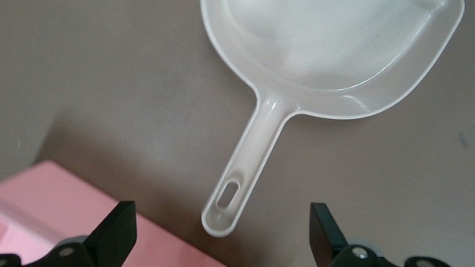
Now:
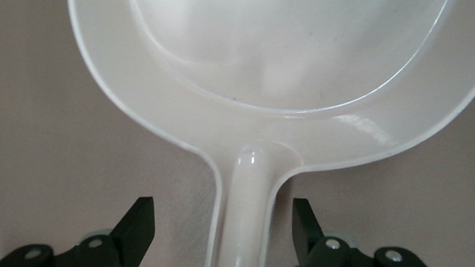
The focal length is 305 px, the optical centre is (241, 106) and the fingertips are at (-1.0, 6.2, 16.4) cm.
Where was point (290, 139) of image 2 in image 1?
[294, 97]
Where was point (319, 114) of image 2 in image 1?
[312, 90]
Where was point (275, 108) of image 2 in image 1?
[286, 79]
